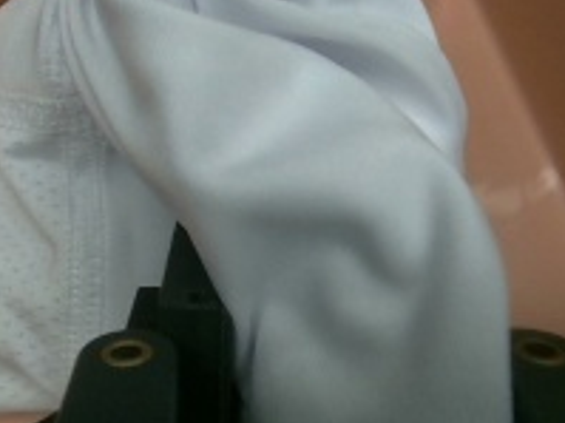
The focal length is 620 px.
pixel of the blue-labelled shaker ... not in the image
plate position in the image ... not in view
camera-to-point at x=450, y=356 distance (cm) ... 7.0
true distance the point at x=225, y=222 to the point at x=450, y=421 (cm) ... 3.5
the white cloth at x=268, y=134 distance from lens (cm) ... 8.1
